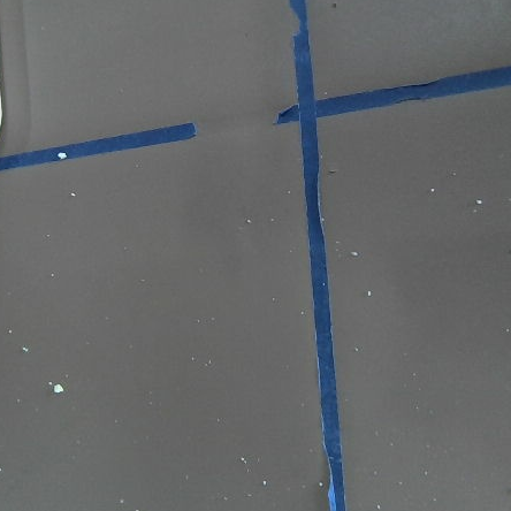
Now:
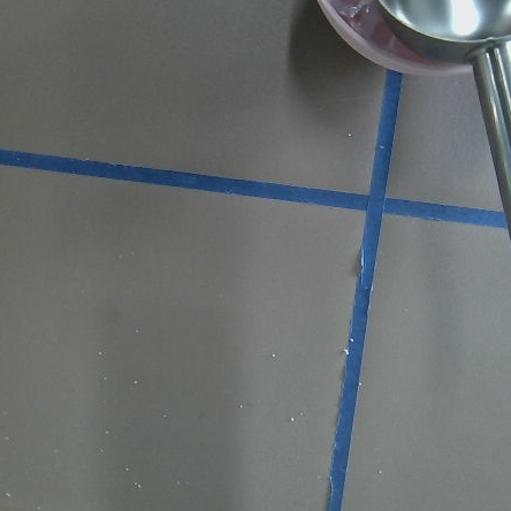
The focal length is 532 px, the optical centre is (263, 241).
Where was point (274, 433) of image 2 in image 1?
out of view
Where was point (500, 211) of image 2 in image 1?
out of view
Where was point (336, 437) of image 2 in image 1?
out of view
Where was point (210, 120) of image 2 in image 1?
out of view
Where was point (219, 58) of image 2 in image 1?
out of view
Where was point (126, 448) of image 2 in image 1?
out of view
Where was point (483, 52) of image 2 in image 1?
out of view
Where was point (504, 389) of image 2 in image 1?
out of view
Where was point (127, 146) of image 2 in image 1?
out of view
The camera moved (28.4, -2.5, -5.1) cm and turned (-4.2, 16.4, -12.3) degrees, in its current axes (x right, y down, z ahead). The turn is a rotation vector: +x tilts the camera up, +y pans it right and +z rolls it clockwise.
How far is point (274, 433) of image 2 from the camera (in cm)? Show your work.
Same point in image 1: out of view, so can't triangulate
Depth by eye ≈ 34.4 cm
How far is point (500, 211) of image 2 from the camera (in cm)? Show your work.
Same point in image 1: out of view, so can't triangulate
Depth by eye ≈ 33.4 cm
